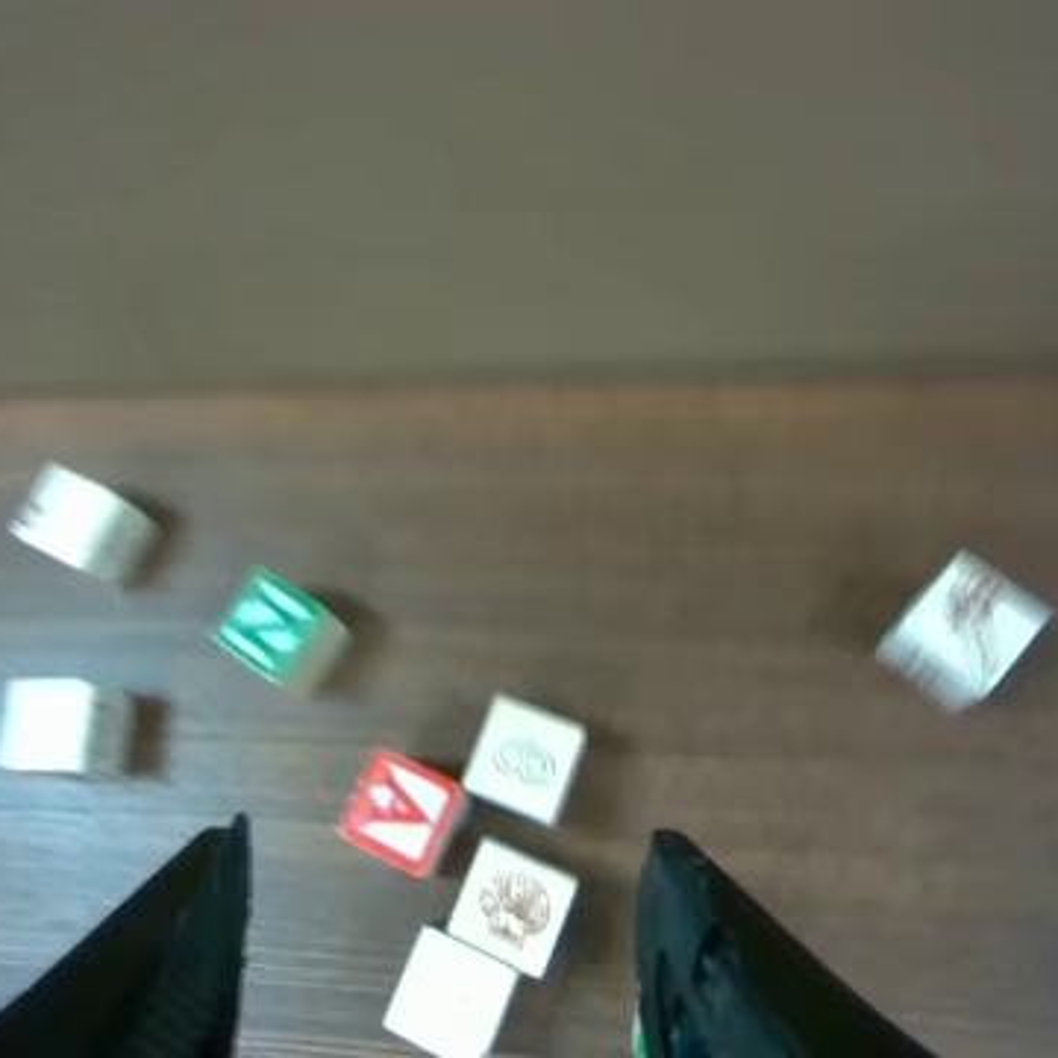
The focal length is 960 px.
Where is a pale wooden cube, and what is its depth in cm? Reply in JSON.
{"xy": [77, 524], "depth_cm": 35.7}
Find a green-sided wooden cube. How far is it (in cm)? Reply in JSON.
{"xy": [280, 630], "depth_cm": 32.9}
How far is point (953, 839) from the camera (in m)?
0.298
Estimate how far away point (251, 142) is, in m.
0.264
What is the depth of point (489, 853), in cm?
29.1
